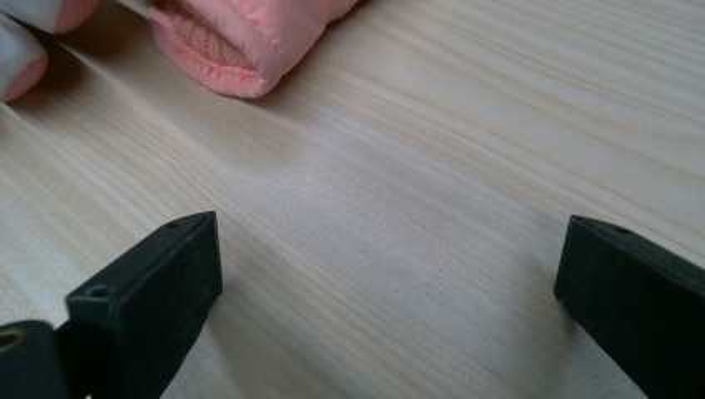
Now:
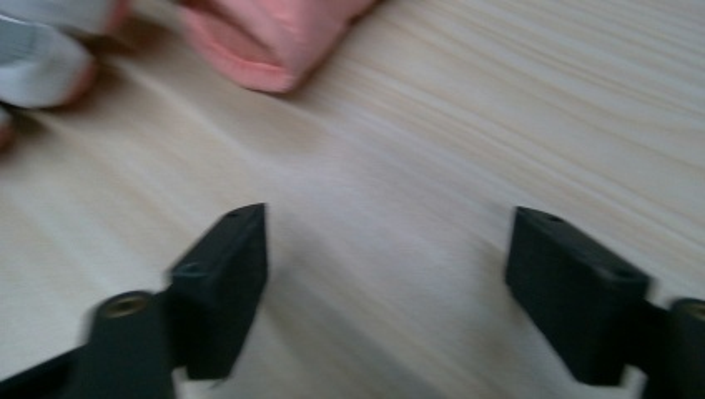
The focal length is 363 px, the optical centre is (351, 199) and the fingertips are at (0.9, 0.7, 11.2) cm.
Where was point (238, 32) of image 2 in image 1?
[212, 34]
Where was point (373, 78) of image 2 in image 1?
[353, 83]
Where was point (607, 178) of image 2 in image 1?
[602, 187]
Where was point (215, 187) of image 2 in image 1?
[182, 199]
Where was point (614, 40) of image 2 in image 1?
[601, 45]
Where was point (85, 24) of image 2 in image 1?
[34, 21]
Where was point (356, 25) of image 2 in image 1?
[336, 29]
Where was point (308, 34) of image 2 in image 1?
[283, 35]
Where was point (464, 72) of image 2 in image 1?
[449, 76]
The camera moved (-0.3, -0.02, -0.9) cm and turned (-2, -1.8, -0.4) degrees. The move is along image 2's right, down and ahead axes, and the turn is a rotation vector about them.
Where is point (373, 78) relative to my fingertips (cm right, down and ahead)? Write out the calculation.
Match in image 1: (353, 83)
Lens distortion: small
Without the rotation = (353, 83) rotated by (2, 1.8, 0.4) degrees = (365, 69)
Parallax in y = 69 − 78 = -9 px, too small to triangulate
Depth ≈ 13.9 cm
Right of the camera = (x − centre x) × depth / focal length = (373 − 351) × 13.9 / 363 = 0.8 cm
Down from the camera = (y − centre y) × depth / focal length = (78 − 199) × 13.9 / 363 = -4.6 cm
Offset = (right, down, depth) − fingertips = (0.8, -4.6, 13.9) − (0.9, 0.7, 11.2) = (-0.1, -5.3, 2.7) cm
Is that point where the fingertips would close? no
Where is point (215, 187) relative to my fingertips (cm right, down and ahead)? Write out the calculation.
Match in image 1: (182, 199)
Lens distortion: small, but the parallax is too slight for a reliable depth
Depth ≈ 12.1 cm
Right of the camera = (x − centre x) × depth / focal length = (215 − 351) × 12.1 / 363 = -4.5 cm
Down from the camera = (y − centre y) × depth / focal length = (187 − 199) × 12.1 / 363 = -0.4 cm
Offset = (right, down, depth) − fingertips = (-4.5, -0.4, 12.1) − (0.9, 0.7, 11.2) = (-5.4, -1.1, 0.9) cm
Is that point where the fingertips would close? no
